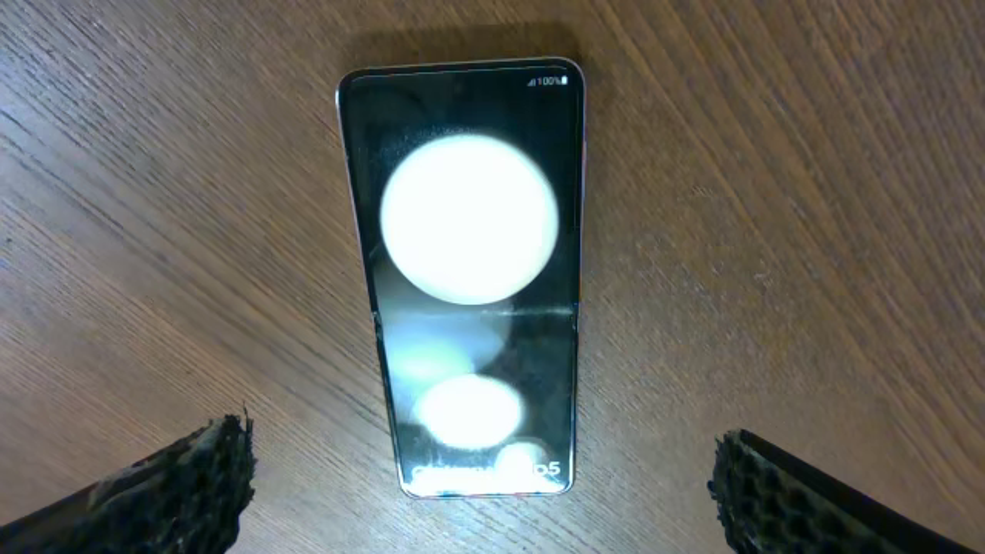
Input: Could you estimate how far the phone is from the camera? Report lengths in cm. No need to be exact. Don't use digits.
Output: fifteen centimetres
Input: check: width of the phone < 12 centimetres? (Y/N)
Output: Y
